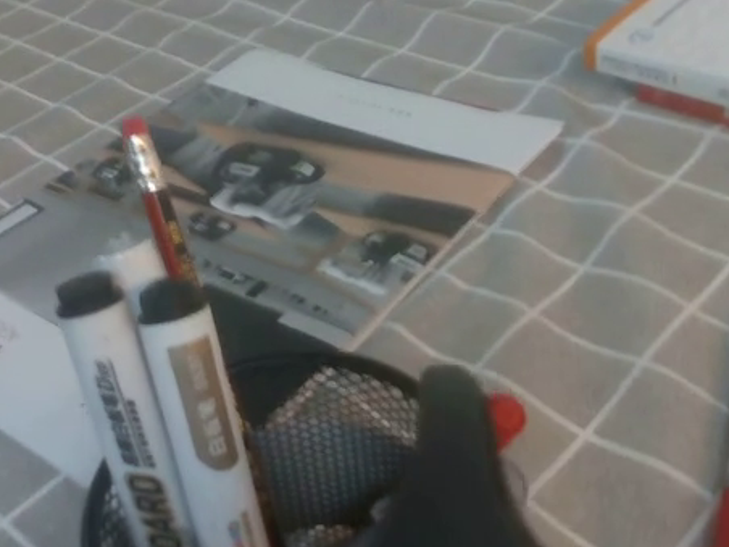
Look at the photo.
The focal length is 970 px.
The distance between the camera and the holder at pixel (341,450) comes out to 26.1 centimetres.
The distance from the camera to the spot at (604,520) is 31.9 centimetres.
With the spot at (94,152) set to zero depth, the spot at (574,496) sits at -19.3 centimetres.
